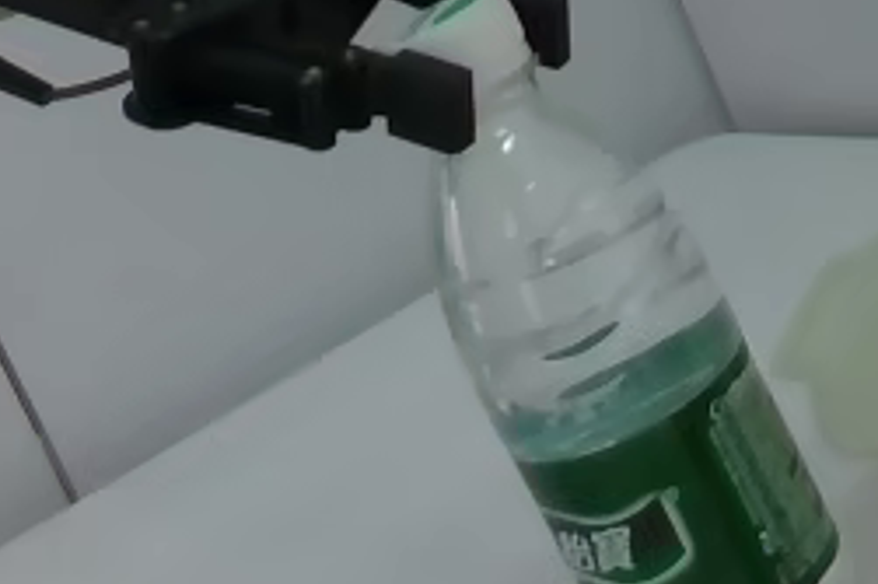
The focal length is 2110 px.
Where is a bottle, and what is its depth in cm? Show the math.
Pixel: (589, 316)
Edges: (497, 429), (728, 313)
Size in pixels = √((728 − 497)² + (429 − 313)²) = 258 px
Real size ≈ 5.9 cm
Depth = focal length × real size ÷ size in pixels = 2110 × 5.9 ÷ 258 = 48.3 cm
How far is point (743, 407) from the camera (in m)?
0.465
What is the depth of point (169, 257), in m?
0.940
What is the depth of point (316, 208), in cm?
97.3
